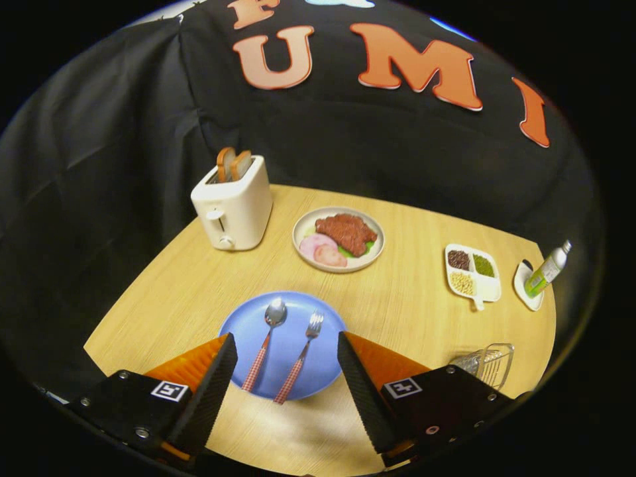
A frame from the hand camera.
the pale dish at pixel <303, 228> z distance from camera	52.3 cm
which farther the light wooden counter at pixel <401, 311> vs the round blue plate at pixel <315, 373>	The light wooden counter
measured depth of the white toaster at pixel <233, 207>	38.0 cm
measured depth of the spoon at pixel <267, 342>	28.8 cm
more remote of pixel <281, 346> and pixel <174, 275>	Pixel <174, 275>
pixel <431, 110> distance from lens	41.6 cm
